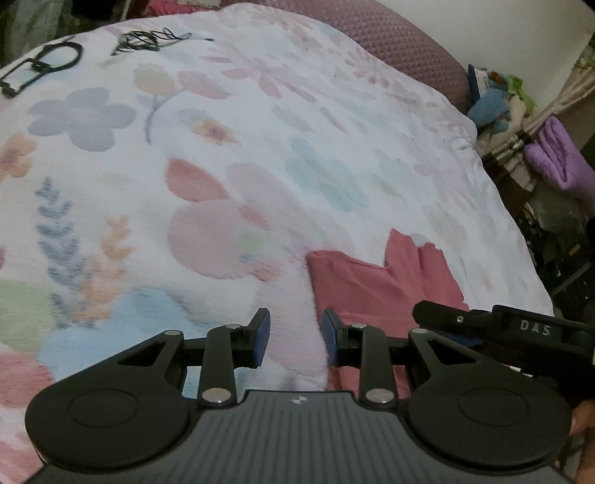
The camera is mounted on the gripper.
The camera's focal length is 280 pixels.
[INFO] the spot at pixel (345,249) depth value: 1.1ft.
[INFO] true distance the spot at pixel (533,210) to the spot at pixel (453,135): 2.6ft.
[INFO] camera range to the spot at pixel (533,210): 4.3ft.
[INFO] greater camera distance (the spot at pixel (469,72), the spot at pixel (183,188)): The spot at pixel (469,72).
